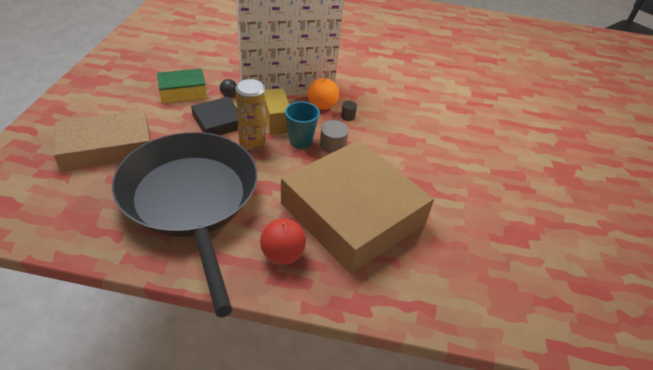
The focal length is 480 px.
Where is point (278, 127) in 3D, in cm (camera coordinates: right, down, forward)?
(-9.8, -11.7, 97.1)

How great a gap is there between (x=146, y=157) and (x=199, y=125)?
0.486 feet

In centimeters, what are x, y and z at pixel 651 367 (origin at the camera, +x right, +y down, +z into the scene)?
(46.5, 26.0, 68.0)

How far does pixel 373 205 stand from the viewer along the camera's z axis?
774 millimetres

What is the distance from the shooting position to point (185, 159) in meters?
0.901

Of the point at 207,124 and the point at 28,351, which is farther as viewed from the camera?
the point at 28,351

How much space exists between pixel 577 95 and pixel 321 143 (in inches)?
27.03

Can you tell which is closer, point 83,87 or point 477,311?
point 477,311

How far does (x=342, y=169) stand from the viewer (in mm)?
830

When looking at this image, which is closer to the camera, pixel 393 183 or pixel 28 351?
pixel 393 183

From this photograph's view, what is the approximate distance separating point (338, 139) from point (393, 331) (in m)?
0.392

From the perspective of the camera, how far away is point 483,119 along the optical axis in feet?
3.538

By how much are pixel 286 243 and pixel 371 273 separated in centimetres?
14.9

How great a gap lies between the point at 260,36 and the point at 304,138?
0.232 meters

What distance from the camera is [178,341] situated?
1.477 m

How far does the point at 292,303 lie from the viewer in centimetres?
70.7

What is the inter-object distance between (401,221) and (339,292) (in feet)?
0.488

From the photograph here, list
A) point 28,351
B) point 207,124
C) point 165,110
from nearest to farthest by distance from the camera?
point 207,124 → point 165,110 → point 28,351

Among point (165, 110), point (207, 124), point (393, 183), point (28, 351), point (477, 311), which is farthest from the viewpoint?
point (28, 351)

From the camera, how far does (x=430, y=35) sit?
1.351 meters

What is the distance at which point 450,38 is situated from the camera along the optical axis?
1347 mm

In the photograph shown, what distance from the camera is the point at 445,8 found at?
148.4cm

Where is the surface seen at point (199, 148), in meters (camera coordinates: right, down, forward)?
(-0.242, -0.069, 0.903)
